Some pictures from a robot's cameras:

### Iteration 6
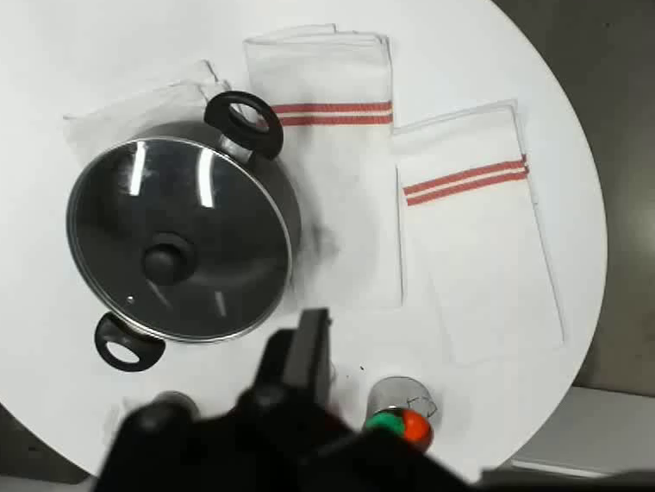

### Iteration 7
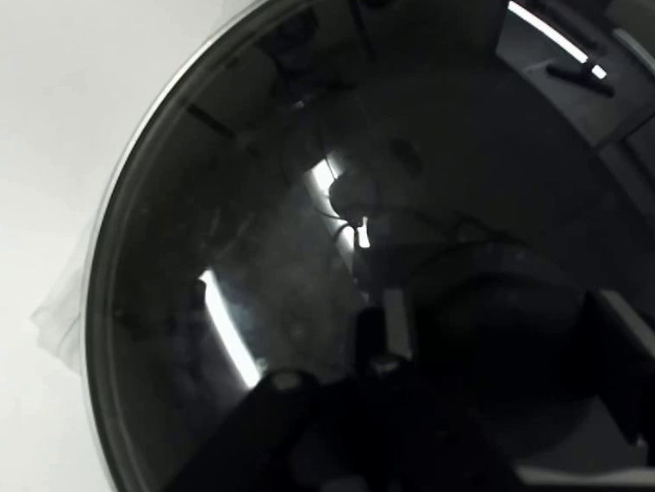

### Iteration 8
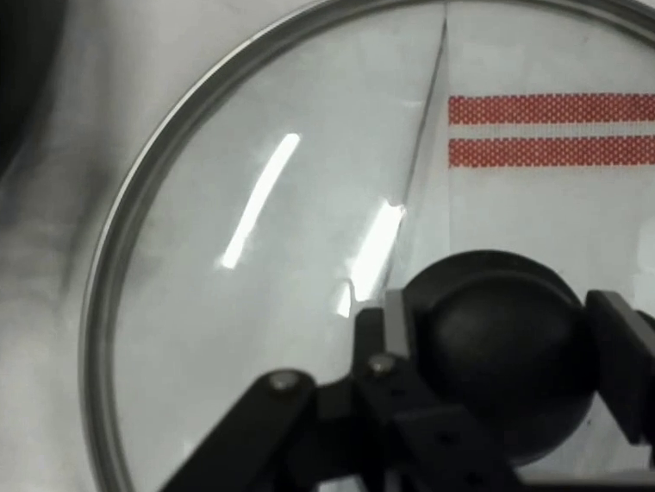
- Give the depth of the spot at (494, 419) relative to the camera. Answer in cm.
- About 14.5 cm
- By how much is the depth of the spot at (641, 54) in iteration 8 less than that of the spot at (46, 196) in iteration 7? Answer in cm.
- 11.7 cm
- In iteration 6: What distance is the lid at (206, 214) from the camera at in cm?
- About 66.7 cm
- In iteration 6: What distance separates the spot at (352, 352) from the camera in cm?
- About 85.3 cm
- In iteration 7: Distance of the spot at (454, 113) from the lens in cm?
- About 26.1 cm
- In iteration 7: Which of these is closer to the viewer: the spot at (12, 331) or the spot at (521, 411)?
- The spot at (521, 411)
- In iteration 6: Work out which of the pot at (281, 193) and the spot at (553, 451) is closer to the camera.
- The pot at (281, 193)
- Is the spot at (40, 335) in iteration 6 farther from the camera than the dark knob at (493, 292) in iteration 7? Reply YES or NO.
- YES
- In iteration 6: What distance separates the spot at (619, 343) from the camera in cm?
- About 170.3 cm
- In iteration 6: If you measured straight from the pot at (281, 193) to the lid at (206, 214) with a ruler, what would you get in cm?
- About 8.3 cm
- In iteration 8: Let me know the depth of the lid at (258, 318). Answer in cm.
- About 20.9 cm
